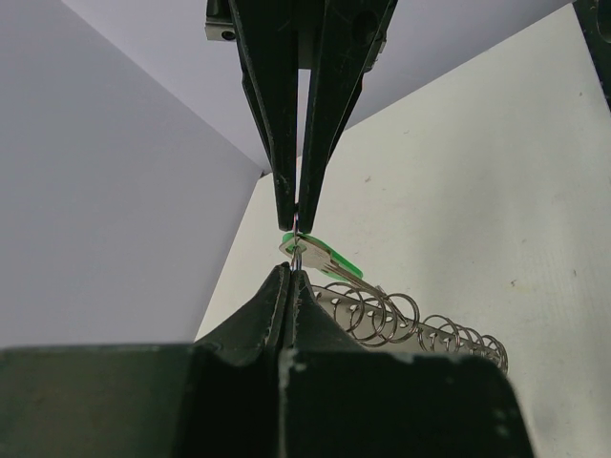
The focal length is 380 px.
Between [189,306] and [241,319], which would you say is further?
[189,306]

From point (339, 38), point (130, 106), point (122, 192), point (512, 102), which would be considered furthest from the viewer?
point (130, 106)

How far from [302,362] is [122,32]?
0.929m

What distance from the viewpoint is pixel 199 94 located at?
85.7cm

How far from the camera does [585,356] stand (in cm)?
28.4

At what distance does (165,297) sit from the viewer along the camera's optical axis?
2.416ft

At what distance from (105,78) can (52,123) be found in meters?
0.158

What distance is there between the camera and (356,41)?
4.56 inches

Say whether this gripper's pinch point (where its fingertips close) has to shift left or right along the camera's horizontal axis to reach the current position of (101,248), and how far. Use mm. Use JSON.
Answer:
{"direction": "left", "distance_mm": 359}

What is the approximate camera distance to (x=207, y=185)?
87.5 cm

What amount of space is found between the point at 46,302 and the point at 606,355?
0.711 m

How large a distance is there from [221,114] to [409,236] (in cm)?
59.7

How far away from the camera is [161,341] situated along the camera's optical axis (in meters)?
0.709

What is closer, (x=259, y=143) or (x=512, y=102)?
(x=512, y=102)

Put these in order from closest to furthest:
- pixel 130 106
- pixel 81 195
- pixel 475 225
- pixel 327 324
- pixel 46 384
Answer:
pixel 46 384 < pixel 327 324 < pixel 475 225 < pixel 81 195 < pixel 130 106

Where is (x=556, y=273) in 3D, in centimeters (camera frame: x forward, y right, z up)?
(33.2, 22.6, -3.6)

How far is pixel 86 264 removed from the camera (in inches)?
25.52

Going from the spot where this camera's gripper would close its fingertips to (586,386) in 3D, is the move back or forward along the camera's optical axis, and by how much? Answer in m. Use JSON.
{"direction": "forward", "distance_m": 0.124}

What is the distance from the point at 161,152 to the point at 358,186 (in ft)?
1.471

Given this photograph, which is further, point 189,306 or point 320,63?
point 189,306

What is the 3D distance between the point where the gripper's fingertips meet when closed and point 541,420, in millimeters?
260

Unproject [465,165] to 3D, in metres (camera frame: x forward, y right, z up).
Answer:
(0.484, 0.209, 0.088)

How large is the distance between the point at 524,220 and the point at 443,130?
0.223 metres

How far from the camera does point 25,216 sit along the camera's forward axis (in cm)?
60.1

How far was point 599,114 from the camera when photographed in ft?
1.270

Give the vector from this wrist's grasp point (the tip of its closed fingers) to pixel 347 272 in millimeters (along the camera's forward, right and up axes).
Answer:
(21, 25, -1)

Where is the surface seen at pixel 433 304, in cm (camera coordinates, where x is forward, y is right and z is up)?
(40.4, 14.1, -7.7)
